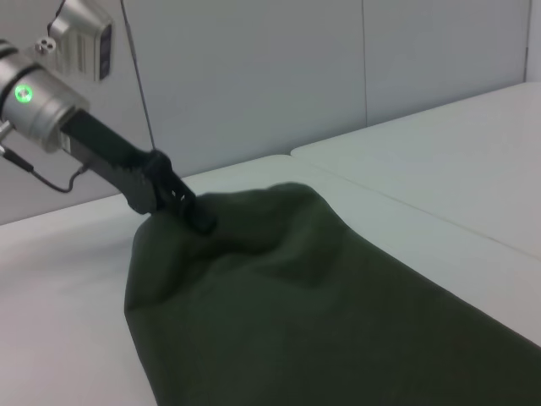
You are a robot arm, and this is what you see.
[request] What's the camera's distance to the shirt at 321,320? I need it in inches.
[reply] 15.4
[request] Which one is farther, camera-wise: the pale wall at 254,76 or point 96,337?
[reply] pale wall at 254,76
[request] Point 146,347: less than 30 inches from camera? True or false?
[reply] true
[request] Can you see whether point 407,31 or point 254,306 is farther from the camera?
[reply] point 407,31
